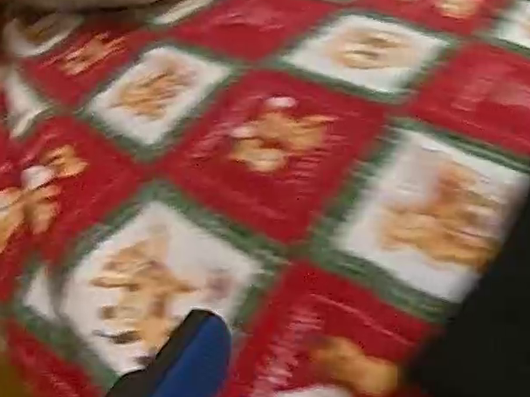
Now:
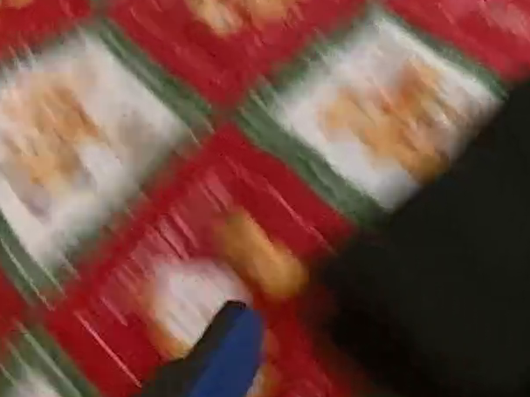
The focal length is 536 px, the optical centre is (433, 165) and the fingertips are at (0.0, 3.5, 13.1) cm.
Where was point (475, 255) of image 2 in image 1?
out of view
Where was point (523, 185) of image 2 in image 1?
out of view
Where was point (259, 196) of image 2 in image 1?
[342, 316]
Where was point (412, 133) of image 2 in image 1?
[459, 229]
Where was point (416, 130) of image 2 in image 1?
[462, 226]
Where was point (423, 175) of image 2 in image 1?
[479, 265]
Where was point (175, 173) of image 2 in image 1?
[263, 309]
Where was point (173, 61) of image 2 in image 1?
[232, 208]
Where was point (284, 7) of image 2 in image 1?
[317, 136]
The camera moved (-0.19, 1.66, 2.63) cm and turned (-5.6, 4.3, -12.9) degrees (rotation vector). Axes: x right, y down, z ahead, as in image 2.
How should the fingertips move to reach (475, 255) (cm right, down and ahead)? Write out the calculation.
Same point in image 1: out of view, so can't triangulate
Estimated depth ≈ 14.1 cm
Right of the camera = (x − centre x) × depth ÷ focal length = (475 − 433) × 14.1 ÷ 536 = 1.1 cm
Down from the camera = (y − centre y) × depth ÷ focal length = (255 − 165) × 14.1 ÷ 536 = 2.4 cm
Offset = (right, down, depth) − fingertips = (1.1, 2.4, 14.1) − (0.0, 3.5, 13.1) = (1.1, -1.1, 1.0) cm
Would the fingertips close on that exact spot? maybe
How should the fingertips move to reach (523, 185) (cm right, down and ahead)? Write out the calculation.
Same point in image 1: out of view, so can't triangulate
Estimated depth ≈ 16.3 cm
Right of the camera = (x − centre x) × depth ÷ focal length = (523 − 433) × 16.3 ÷ 536 = 2.7 cm
Down from the camera = (y − centre y) × depth ÷ focal length = (185 − 165) × 16.3 ÷ 536 = 0.6 cm
Offset = (right, down, depth) − fingertips = (2.7, 0.6, 16.3) − (0.0, 3.5, 13.1) = (2.7, -2.9, 3.2) cm
Would the fingertips close on that exact spot? no
